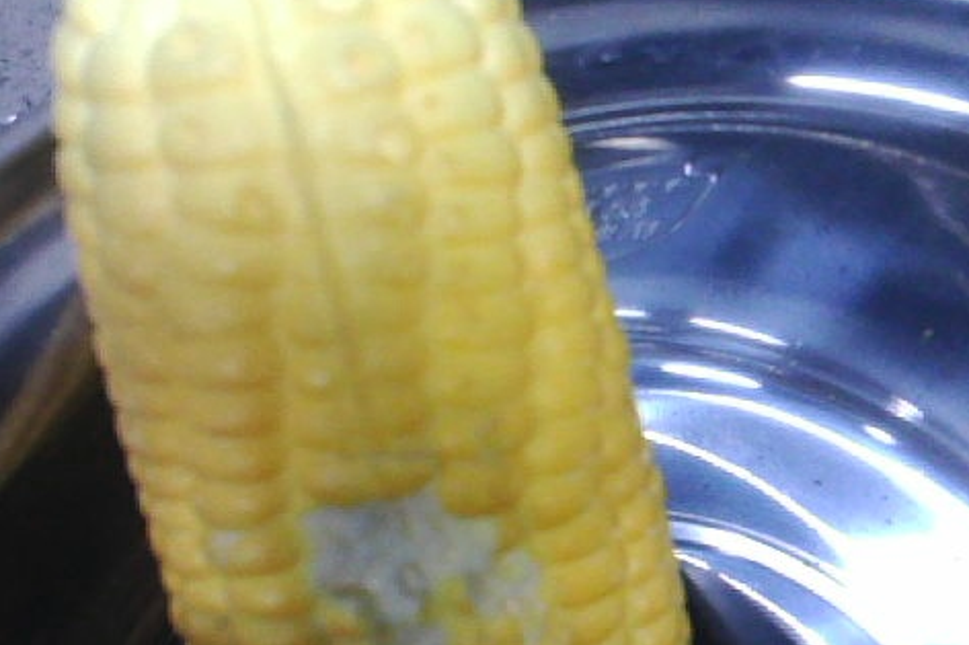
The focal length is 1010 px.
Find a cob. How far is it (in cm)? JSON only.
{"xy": [360, 344], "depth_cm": 7.5}
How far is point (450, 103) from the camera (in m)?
0.075
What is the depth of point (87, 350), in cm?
12.0
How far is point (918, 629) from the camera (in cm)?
17.2
